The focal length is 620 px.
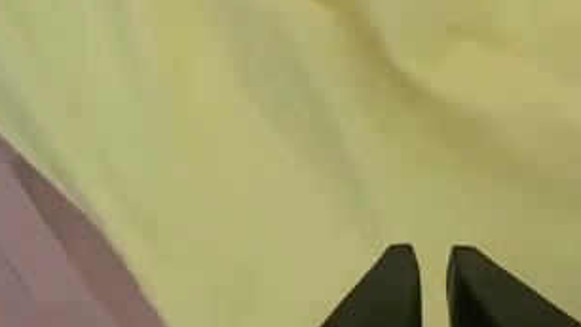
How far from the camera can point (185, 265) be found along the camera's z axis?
22.9 cm

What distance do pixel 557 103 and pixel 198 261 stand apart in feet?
0.437

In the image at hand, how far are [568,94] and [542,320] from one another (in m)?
0.123

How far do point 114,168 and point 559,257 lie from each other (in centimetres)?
16.1

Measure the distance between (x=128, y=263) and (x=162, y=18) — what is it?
9.1cm

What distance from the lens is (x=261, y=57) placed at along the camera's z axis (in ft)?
0.712

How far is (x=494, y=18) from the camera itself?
0.184 metres

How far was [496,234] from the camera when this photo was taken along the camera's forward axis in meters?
0.183

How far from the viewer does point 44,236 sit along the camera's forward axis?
10.10 inches

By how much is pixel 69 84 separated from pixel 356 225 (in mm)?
127

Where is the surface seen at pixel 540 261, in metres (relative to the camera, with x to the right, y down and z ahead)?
(0.074, 0.029, 0.177)

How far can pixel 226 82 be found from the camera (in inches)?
8.76

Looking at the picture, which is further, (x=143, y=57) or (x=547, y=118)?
(x=143, y=57)

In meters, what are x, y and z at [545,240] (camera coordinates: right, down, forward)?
(0.076, 0.023, 0.176)

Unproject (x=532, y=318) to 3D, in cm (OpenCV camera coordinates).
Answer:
(2.9, 1.9, 7.1)

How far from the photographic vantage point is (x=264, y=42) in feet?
0.711

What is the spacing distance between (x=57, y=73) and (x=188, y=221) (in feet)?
0.266

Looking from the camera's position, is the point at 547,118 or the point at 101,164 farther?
the point at 101,164

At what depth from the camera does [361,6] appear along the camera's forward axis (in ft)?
0.663

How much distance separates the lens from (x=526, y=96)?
180 mm

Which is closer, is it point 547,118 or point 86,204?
point 547,118
